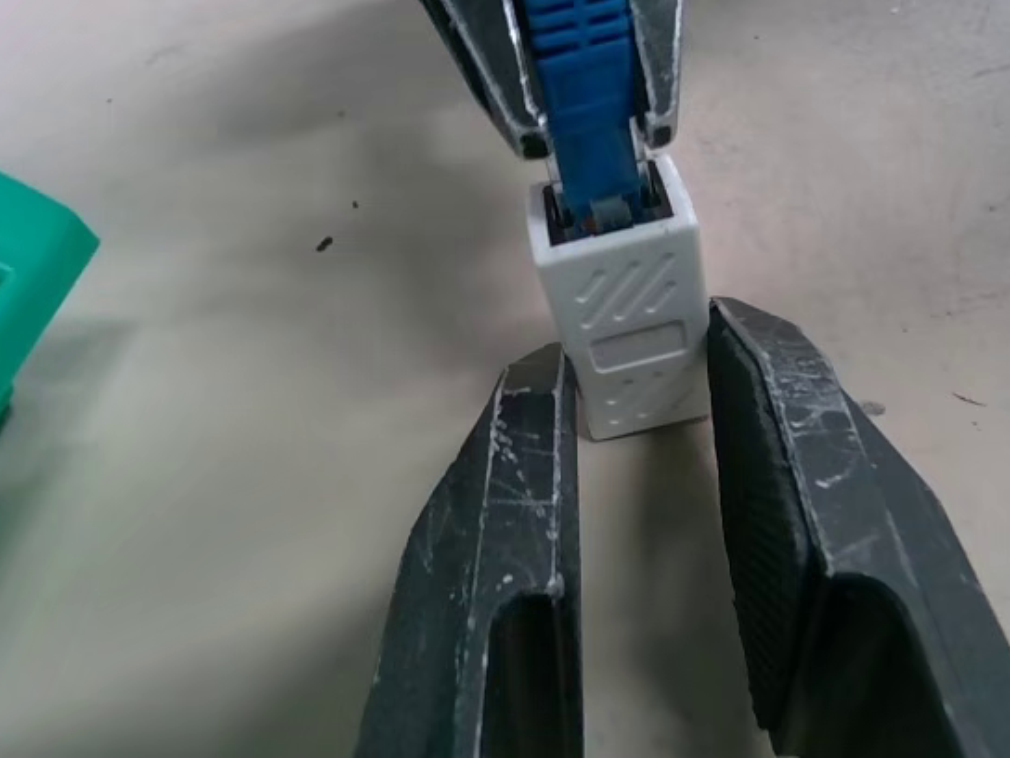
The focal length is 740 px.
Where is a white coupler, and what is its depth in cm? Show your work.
Location: (621, 314)
Edge pixels: (553, 317), (703, 282)
Span in the image = √((703 - 553)² + (317 - 282)²) = 154 px
Real span ≈ 1.9 cm
Distance = focal length × real span / span in the image = 740 × 1.9 / 154 = 9.1 cm
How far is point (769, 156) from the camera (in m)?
0.13
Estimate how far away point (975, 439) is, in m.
0.10
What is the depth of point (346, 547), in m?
0.10
